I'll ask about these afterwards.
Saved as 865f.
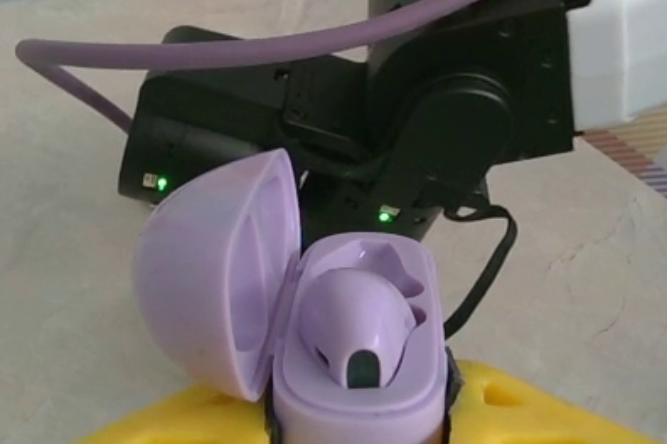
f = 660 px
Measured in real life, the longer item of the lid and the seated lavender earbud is the lid.
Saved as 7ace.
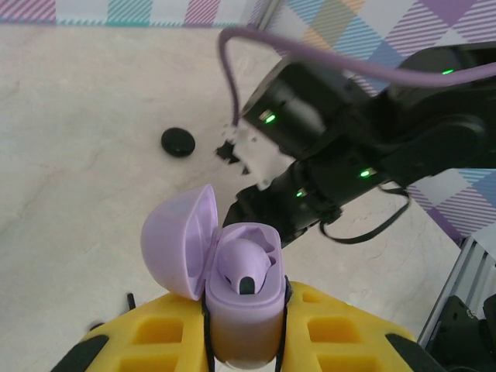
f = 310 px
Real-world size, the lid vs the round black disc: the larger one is the round black disc.
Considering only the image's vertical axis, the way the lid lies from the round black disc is down.
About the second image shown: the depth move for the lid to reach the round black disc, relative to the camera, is farther
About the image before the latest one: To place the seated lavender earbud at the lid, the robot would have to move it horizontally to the left in the image.
